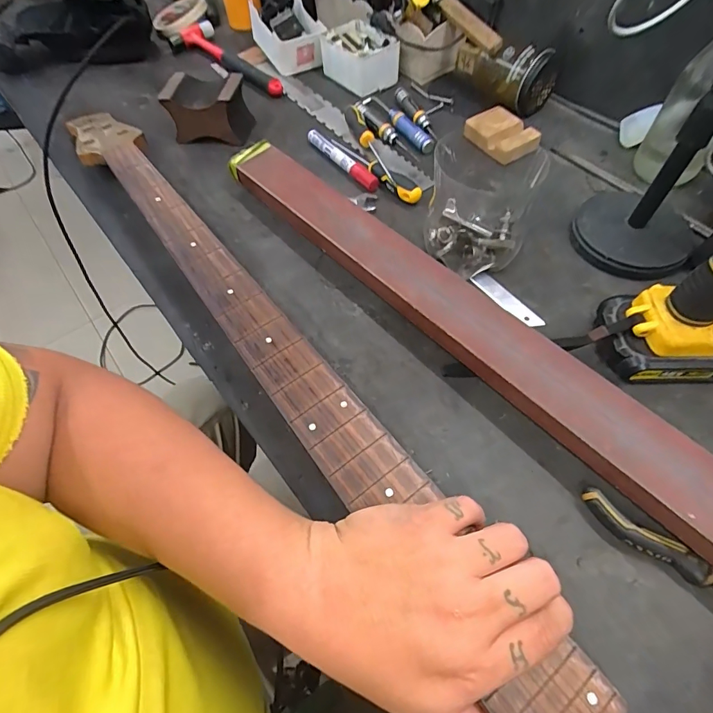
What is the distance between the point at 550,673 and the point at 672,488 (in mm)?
136

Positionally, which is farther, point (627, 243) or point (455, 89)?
point (455, 89)

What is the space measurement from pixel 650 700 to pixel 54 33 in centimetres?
107.3

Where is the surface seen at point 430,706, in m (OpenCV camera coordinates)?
(0.038, 0.181, 0.210)

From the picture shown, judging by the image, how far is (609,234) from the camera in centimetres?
40.3

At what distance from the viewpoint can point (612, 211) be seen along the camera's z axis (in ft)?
1.356

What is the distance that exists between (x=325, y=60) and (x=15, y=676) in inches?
27.64

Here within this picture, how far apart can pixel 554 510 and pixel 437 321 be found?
0.165m

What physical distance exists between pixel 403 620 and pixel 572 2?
25.14 inches

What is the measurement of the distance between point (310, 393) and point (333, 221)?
181mm

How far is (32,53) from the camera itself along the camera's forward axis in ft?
2.299

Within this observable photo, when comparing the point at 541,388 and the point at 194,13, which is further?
the point at 194,13

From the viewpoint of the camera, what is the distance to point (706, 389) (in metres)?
0.332

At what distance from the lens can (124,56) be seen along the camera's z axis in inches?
25.92

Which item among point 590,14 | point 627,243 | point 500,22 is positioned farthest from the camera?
point 500,22

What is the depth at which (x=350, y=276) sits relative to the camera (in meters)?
0.407

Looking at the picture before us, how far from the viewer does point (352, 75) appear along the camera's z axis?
1.863 feet

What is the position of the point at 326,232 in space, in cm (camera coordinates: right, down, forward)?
(-2.9, -12.0, 39.3)

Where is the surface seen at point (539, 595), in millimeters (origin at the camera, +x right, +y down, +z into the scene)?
(99, 129, 219)

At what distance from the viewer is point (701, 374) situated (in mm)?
328

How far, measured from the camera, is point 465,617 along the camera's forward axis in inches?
8.34

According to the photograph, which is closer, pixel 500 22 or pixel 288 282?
pixel 288 282

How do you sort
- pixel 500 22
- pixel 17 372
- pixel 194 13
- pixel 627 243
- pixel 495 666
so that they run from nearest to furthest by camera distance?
pixel 495 666 < pixel 17 372 < pixel 627 243 < pixel 500 22 < pixel 194 13
